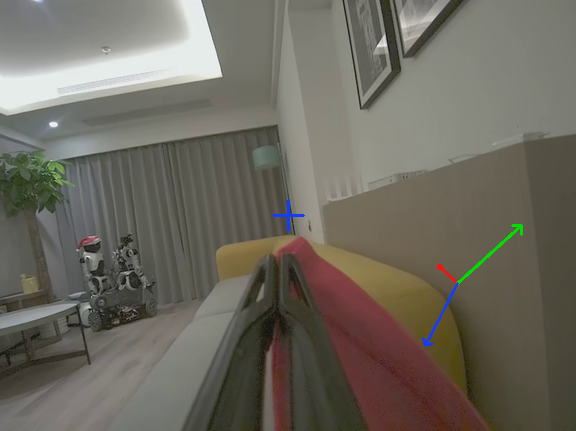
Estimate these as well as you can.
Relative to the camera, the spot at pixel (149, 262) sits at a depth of 3.7 m.
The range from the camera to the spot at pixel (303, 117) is 2.0 m.
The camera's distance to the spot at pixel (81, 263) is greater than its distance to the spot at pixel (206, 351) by 2.2 m.
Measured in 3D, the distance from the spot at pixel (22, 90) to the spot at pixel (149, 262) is 2.3 m.
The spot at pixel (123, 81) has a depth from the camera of 3.0 m.
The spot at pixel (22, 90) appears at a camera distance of 2.9 m.
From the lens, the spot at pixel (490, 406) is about 0.5 m away.
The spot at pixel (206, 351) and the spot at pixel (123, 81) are 3.1 m apart.
